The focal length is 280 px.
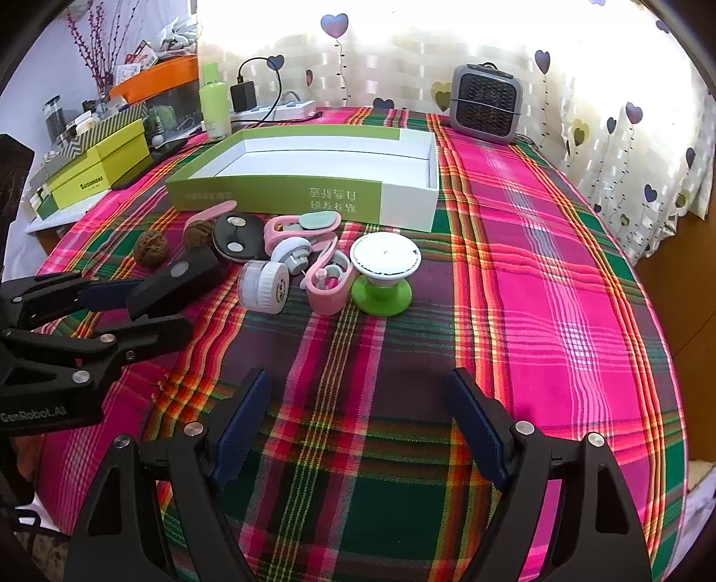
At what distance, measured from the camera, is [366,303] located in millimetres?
142

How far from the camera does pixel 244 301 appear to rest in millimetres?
131

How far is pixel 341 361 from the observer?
0.415 ft

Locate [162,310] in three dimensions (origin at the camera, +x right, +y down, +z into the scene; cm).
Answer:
(-11.3, 0.6, 13.2)

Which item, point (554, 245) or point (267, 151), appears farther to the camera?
point (267, 151)

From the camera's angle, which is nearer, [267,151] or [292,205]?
[292,205]

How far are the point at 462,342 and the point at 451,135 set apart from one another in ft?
1.254

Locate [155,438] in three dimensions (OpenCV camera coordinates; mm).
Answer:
(-99, 68, 96)

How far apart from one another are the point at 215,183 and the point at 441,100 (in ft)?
1.786

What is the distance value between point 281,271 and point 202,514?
4.51 inches

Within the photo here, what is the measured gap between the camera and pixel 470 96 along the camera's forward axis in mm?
318

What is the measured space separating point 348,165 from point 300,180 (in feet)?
0.355

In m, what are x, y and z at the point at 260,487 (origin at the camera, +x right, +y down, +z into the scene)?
(-0.039, 0.076, 0.088)

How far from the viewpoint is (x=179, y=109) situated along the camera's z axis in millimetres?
454

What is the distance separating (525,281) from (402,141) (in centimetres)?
20.3

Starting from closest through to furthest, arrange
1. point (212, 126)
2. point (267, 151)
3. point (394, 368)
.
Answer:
point (394, 368), point (267, 151), point (212, 126)

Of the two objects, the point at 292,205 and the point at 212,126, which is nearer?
the point at 292,205

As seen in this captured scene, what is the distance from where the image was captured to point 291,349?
0.429 ft

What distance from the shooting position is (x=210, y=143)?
1.215 feet

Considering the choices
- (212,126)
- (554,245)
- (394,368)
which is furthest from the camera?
(212,126)

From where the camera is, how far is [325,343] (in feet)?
0.436

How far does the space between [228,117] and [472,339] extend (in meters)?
0.505

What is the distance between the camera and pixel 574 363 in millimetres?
118
